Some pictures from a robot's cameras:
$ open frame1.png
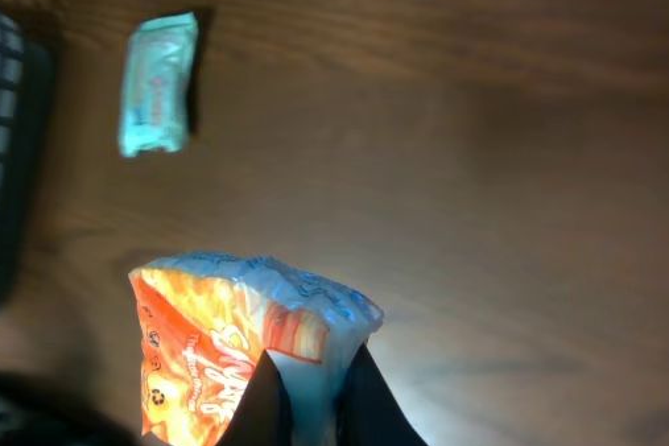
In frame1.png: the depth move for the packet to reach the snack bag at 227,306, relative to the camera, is closer
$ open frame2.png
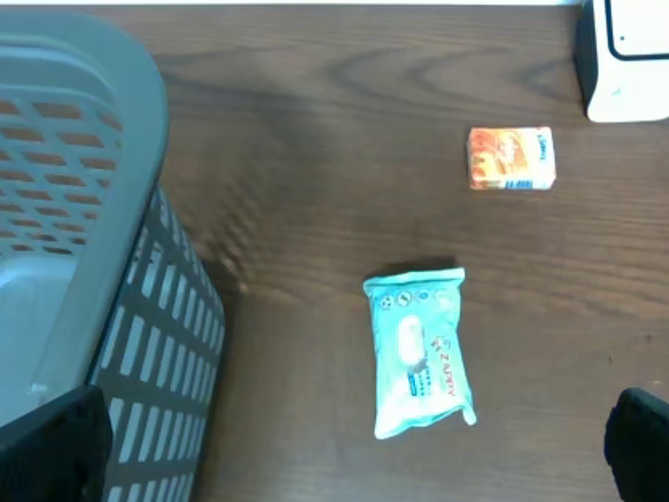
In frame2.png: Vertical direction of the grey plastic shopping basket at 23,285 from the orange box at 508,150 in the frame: down
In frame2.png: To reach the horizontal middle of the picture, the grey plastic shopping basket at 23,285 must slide right.
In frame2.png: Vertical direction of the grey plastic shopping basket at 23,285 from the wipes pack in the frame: up
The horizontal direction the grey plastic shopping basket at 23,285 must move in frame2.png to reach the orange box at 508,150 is right.
